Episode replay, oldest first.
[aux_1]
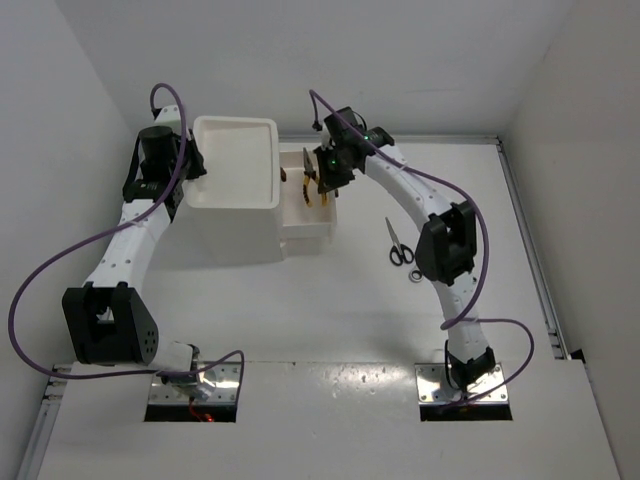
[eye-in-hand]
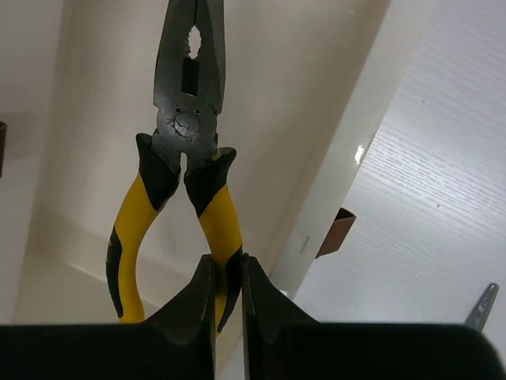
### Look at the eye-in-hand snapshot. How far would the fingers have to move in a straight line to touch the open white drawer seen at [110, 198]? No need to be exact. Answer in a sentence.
The gap between the jaw tips and the open white drawer seen at [110, 198] is about 12 cm.

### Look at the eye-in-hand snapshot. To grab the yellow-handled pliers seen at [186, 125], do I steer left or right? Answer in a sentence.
Aligning the TCP with the yellow-handled pliers seen at [186, 125] requires a shift to the left.

